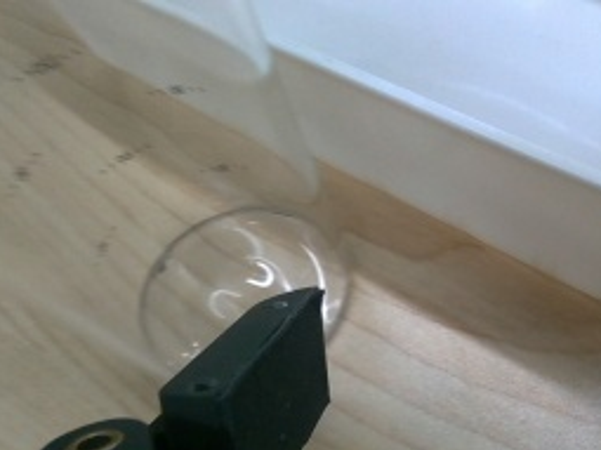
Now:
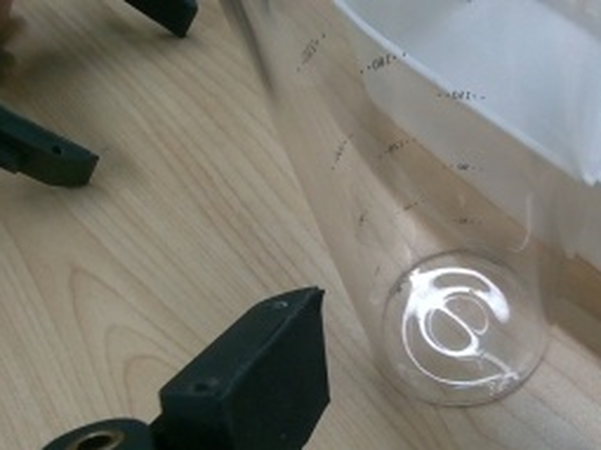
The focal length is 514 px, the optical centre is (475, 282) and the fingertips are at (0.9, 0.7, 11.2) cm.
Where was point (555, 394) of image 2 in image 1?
[361, 357]
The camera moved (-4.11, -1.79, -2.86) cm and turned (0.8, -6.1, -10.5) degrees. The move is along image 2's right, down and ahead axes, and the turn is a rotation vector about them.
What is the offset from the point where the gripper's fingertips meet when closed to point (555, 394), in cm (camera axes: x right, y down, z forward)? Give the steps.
Same point in image 1: (361, 357)
Lens distortion: small
With the camera's turn undone = (361, 357) rotated by (-0.8, 6.1, 10.5) degrees = (405, 346)
Disparity in x = 405 - 555 = -150 px
Pixels from centre = 405 - 475 = -70 px
Depth = (focal length · move right - pixels from centre · move ahead) / disparity = (514 · (-4.11) - (-70) · (-2.86)) / (-150) = (-2112.54 - 200.2) / (-150) = -2312.74 / (-150) = 15.4 cm
Right of the camera = (x - centre x) · depth / focal length = (555 - 475) · 15.4 / 514 = 2.4 cm
Down from the camera = (y - centre y) · depth / focal length = (394 - 282) · 15.4 / 514 = 3.4 cm
Offset = (right, down, depth) - fingertips = (2.4, 3.4, 15.4) - (0.9, 0.7, 11.2) = (1.5, 2.7, 4.2) cm
If I closed now, would that point be between the fingertips? no
